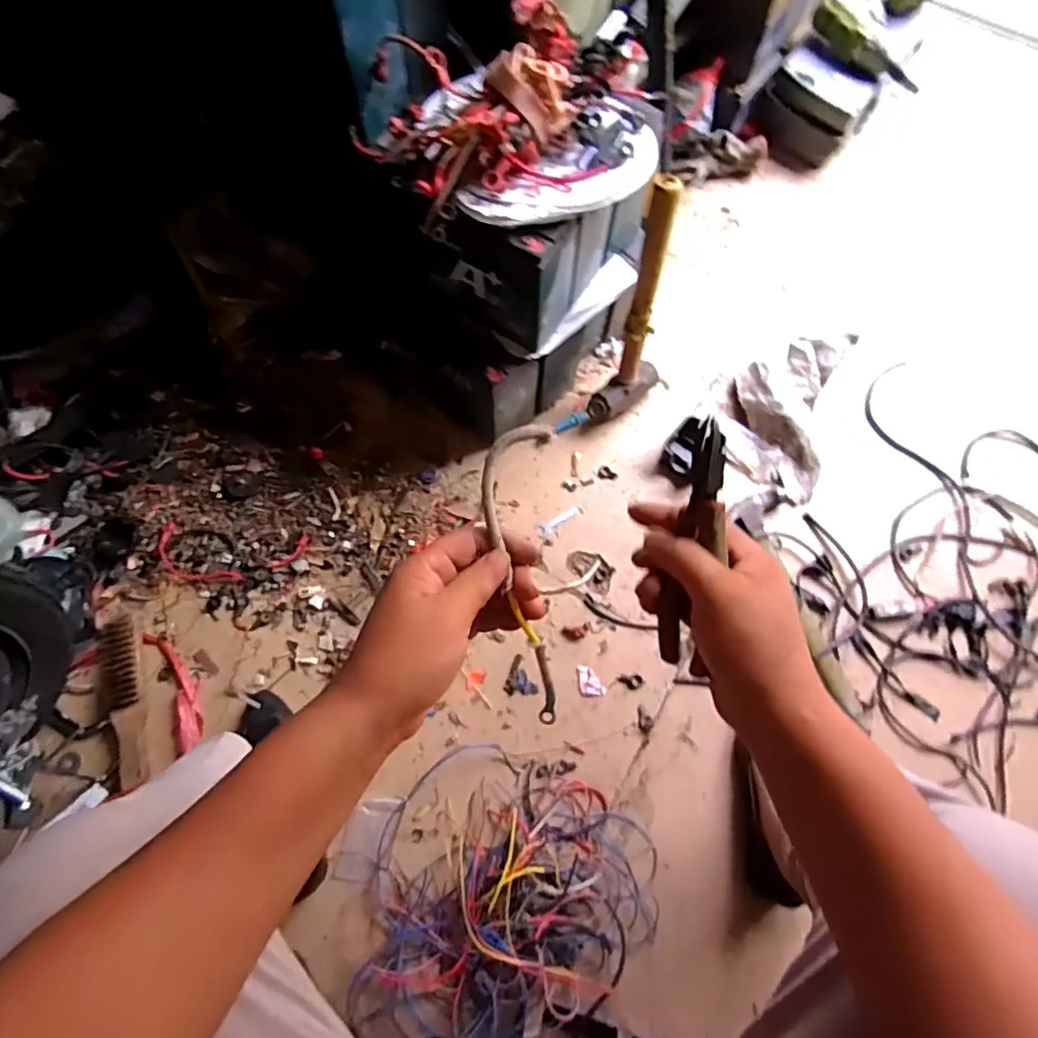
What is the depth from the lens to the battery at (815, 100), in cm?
108.2
